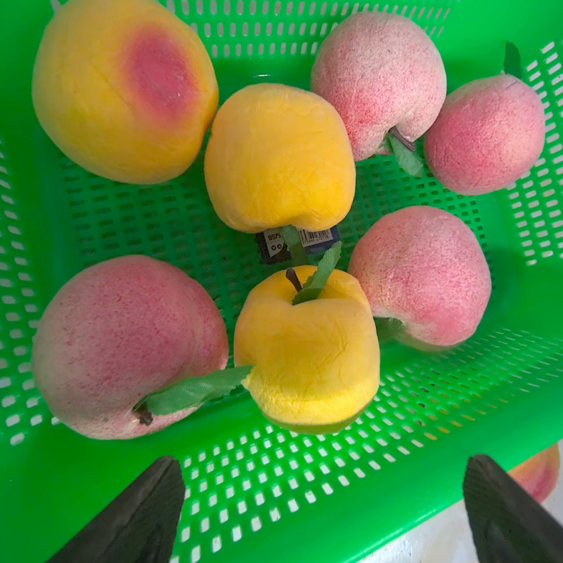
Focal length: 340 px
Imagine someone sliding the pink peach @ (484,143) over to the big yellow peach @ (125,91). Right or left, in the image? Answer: left
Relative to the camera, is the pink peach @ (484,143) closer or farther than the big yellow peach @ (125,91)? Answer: farther
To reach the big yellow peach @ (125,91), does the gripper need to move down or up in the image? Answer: up
